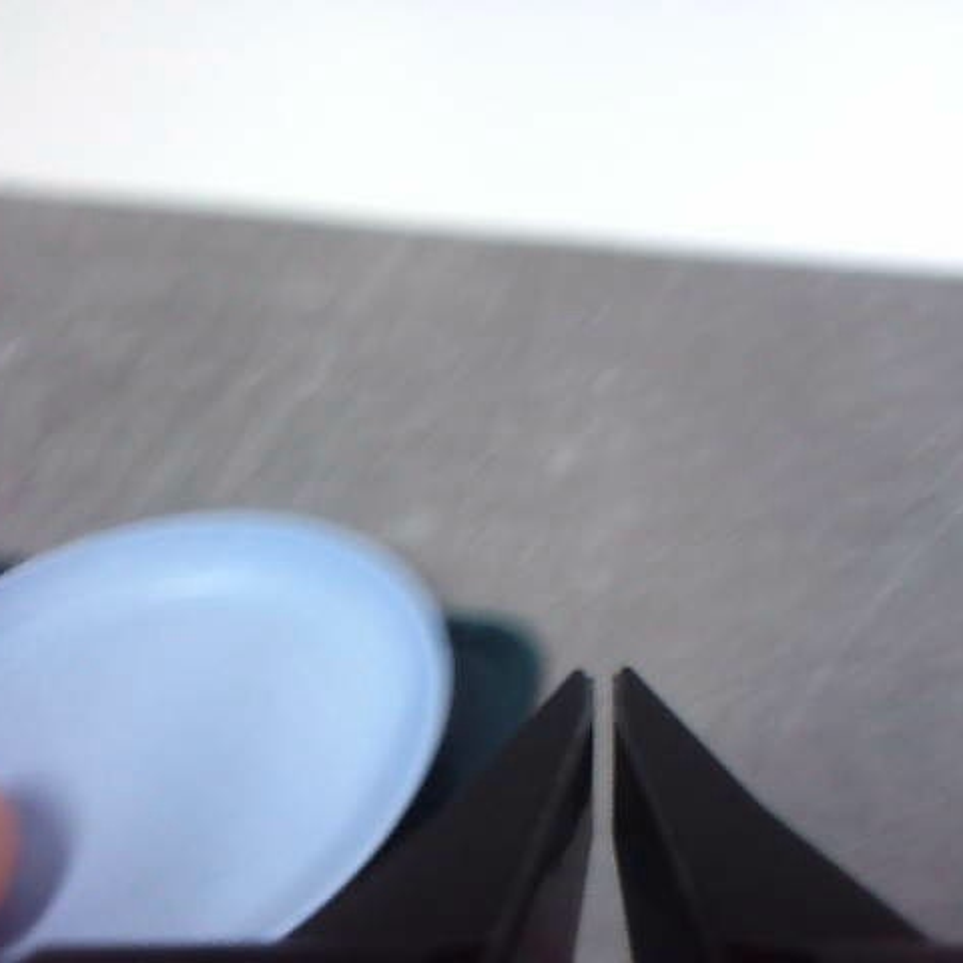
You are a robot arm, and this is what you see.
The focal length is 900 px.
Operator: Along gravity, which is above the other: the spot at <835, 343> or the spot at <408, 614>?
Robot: the spot at <408, 614>
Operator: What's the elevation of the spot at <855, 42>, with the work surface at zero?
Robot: 155 millimeters
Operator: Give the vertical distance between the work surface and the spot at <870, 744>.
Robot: 0 millimeters
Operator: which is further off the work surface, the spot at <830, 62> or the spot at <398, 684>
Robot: the spot at <830, 62>
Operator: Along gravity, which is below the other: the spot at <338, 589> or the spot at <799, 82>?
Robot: the spot at <338, 589>
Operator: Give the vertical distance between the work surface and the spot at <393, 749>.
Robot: 19 millimeters
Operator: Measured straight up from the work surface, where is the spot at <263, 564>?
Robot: 21 millimeters
